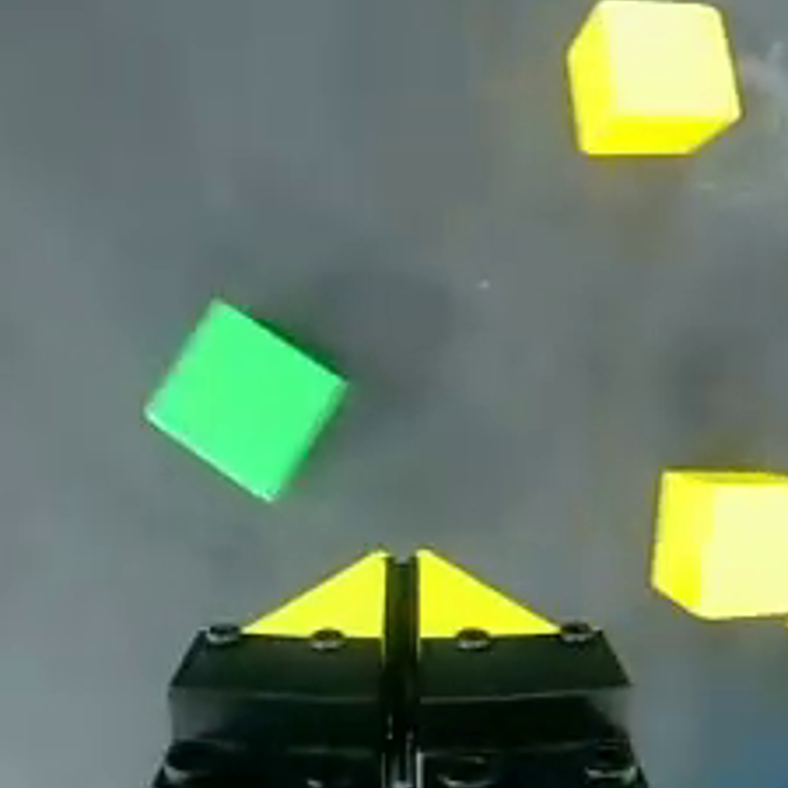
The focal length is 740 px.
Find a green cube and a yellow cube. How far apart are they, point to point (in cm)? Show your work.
Green cube: pixel (246, 397), depth: about 14.4 cm
Yellow cube: pixel (737, 530), depth: about 14.5 cm
Difference across the image: about 10.7 cm
Depth difference = 14.5 - 14.4 = 0.1 cm
Straight-line distance = sqrt(difference across the image^2 + depth difference^2) = sqrt(10.7^2 + 0.1^2) = 10.7 cm
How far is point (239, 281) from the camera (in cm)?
17.6
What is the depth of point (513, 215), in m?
0.18
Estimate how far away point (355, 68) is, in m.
0.18
